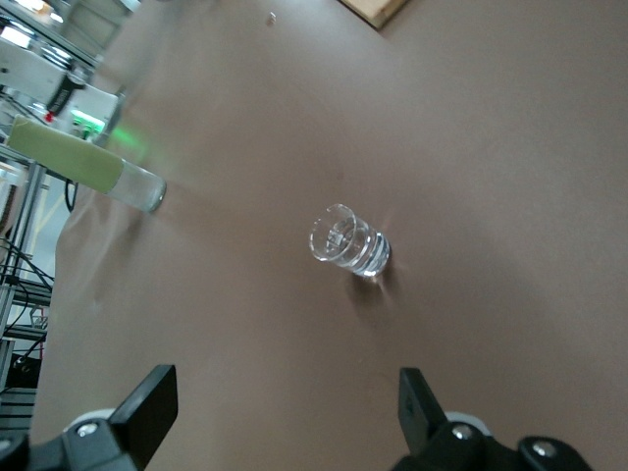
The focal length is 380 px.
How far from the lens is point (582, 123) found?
0.903ft

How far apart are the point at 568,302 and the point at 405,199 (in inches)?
6.12

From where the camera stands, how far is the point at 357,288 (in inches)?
13.81

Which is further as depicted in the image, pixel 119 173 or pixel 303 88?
pixel 119 173

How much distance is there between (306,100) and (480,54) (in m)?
0.229

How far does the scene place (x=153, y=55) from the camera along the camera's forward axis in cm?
108.7

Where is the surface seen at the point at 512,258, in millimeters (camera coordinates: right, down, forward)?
(142, 15, 273)

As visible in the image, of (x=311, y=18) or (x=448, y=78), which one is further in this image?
(x=311, y=18)

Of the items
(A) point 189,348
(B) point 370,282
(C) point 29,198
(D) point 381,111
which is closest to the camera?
(B) point 370,282

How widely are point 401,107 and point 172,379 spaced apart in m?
0.345

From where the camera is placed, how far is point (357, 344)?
330 mm

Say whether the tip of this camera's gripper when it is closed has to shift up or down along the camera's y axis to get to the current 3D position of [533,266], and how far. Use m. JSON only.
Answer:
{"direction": "up", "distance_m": 0.039}

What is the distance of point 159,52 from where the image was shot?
1.054m

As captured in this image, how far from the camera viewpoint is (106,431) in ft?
0.343

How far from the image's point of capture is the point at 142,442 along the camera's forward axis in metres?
0.119

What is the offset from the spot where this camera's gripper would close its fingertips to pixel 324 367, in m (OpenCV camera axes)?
(0.018, 0.059, 0.181)

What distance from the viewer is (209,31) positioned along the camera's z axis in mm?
853

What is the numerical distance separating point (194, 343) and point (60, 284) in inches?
24.21

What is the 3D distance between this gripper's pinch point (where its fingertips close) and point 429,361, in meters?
0.159

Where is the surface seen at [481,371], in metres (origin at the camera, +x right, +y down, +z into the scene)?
(0.114, 0.093, 0.261)

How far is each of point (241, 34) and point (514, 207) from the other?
646 mm

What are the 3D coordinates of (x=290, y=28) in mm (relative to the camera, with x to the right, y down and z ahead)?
(-41, -338, 611)

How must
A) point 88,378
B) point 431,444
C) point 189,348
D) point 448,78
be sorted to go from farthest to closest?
point 88,378 > point 189,348 > point 448,78 > point 431,444

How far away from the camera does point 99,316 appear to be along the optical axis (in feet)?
2.265

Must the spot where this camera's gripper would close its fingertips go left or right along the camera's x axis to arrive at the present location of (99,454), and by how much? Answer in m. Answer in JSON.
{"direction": "left", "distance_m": 0.044}

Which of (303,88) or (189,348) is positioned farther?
(303,88)

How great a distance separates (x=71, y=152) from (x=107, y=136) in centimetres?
56.7
